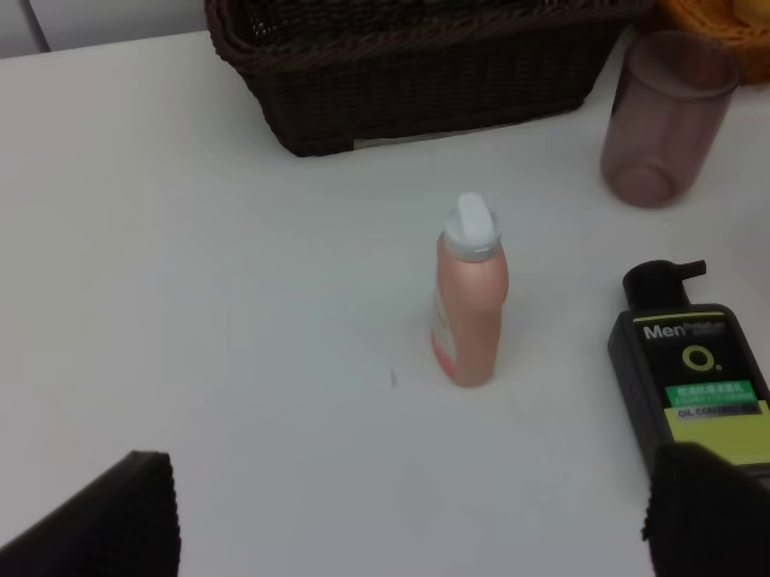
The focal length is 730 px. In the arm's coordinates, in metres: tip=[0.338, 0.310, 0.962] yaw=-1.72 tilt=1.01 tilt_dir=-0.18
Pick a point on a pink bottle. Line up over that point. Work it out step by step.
Pink bottle: at (468, 301)
Spot straight below the gripper: below the image
Gap right in the image ≈ 0.046 m
Gap up in the image ≈ 0.154 m
Image right, in the arm's axes = (cos(yaw), sin(yaw)) = (cos(-1.72), sin(-1.72)) = (-0.149, -0.989)
Image up, in the arm's axes = (-sin(yaw), cos(yaw)) = (0.989, -0.149)
Move = gap right × image right + gap up × image up = 0.046 × (-0.149, -0.989) + 0.154 × (0.989, -0.149) = (0.145, -0.068) m
Goal = tip + move = (0.338, 0.310) + (0.145, -0.068) = (0.483, 0.242) m
Length of the move = √(0.145² + (-0.068)²) = 0.160 m
Lined up before the move (within 0.02 m)? 0.160 ≥ 0.02, so no
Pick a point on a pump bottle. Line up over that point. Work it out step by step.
Pump bottle: at (697, 385)
Spot straight below the gripper: below the image
Gap right in the image ≈ 0.164 m
Gap up in the image ≈ 0.127 m
Image right, in the arm's axes = (cos(yaw), sin(yaw)) = (cos(-1.72), sin(-1.72)) = (-0.149, -0.989)
Image up, in the arm's axes = (-sin(yaw), cos(yaw)) = (0.989, -0.149)
Move = gap right × image right + gap up × image up = 0.164 × (-0.149, -0.989) + 0.127 × (0.989, -0.149) = (0.101, -0.181) m
Goal = tip + move = (0.338, 0.310) + (0.101, -0.181) = (0.439, 0.129) m
Length of the move = √(0.101² + (-0.181)²) = 0.207 m
Lined up before the move (within 0.02 m)? 0.207 ≥ 0.02, so no
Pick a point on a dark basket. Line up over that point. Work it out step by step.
Dark basket: at (420, 72)
Spot straight below the gripper: below the image
Gap right in the image ≈ 0.029 m
Gap up in the image ≈ 0.350 m
Image right, in the arm's axes = (cos(yaw), sin(yaw)) = (cos(-1.72), sin(-1.72)) = (-0.149, -0.989)
Image up, in the arm's axes = (-sin(yaw), cos(yaw)) = (0.989, -0.149)
Move = gap right × image right + gap up × image up = 0.029 × (-0.149, -0.989) + 0.350 × (0.989, -0.149) = (0.342, -0.081) m
Goal = tip + move = (0.338, 0.310) + (0.342, -0.081) = (0.680, 0.229) m
Length of the move = √(0.342² + (-0.081)²) = 0.351 m
Lined up before the move (within 0.02 m)? 0.351 ≥ 0.02, so no
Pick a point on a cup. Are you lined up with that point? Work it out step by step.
Cup: at (664, 120)
Spot straight below the gripper: below the image
Gap right in the image ≈ 0.170 m
Gap up in the image ≈ 0.283 m
Image right, in the arm's axes = (cos(yaw), sin(yaw)) = (cos(-1.72), sin(-1.72)) = (-0.149, -0.989)
Image up, in the arm's axes = (-sin(yaw), cos(yaw)) = (0.989, -0.149)
Move = gap right × image right + gap up × image up = 0.170 × (-0.149, -0.989) + 0.283 × (0.989, -0.149) = (0.255, -0.210) m
Goal = tip + move = (0.338, 0.310) + (0.255, -0.210) = (0.593, 0.100) m
Length of the move = √(0.255² + (-0.210)²) = 0.330 m
Lined up (within 0.02 m)? 0.330 ≥ 0.02, so no
